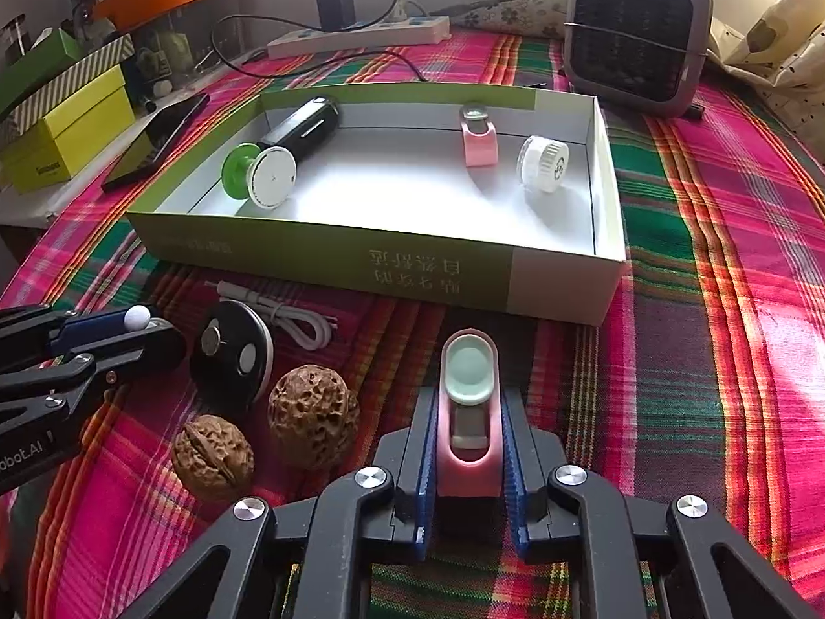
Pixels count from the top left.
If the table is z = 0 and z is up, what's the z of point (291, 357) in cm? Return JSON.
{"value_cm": 0.0}
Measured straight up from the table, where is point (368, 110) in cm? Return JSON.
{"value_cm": 1.7}
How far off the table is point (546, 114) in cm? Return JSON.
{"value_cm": 2.2}
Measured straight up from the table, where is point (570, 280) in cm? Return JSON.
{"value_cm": 2.5}
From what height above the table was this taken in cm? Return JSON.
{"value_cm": 12.2}
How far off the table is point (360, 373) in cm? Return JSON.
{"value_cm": 0.0}
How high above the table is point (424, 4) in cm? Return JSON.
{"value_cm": 3.6}
